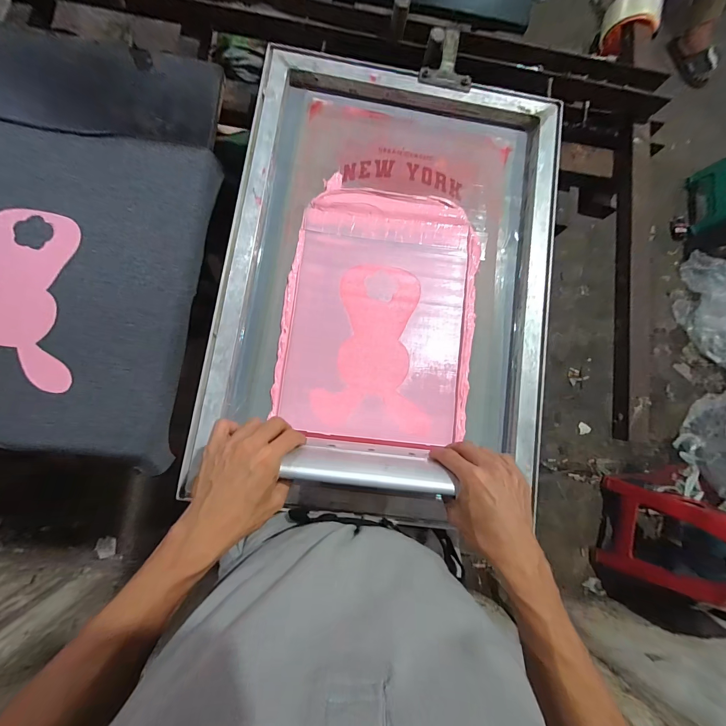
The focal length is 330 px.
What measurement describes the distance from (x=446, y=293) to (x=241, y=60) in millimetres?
807

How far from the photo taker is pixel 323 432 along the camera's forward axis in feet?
1.509

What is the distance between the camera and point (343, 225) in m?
0.506

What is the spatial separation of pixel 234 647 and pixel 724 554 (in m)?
1.409

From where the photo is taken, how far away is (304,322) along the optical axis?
18.96 inches

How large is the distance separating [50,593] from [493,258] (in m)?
1.512

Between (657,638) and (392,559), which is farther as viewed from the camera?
(657,638)

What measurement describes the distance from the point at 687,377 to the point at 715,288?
1.411 ft

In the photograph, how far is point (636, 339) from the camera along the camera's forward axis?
163.9cm

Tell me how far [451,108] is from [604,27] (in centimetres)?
49.4

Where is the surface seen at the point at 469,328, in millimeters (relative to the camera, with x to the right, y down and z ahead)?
(159, -51, 494)

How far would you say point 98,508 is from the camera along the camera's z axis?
4.216 feet

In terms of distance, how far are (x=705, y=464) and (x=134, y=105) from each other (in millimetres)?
2272

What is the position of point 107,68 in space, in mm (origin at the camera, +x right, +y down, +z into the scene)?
(-390, -449, 505)

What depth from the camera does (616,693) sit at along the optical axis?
76.5cm

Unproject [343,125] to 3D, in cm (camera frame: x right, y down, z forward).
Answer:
(-3.0, -37.5, 52.3)

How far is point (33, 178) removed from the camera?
479mm

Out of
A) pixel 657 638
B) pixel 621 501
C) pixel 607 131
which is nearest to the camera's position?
pixel 607 131

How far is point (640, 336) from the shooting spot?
161.3cm

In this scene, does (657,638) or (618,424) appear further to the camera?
(657,638)

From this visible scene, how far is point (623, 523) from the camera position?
1326 millimetres

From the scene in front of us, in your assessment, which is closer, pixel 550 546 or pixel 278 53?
pixel 278 53

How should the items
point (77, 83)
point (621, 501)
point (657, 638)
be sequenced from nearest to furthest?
1. point (77, 83)
2. point (657, 638)
3. point (621, 501)
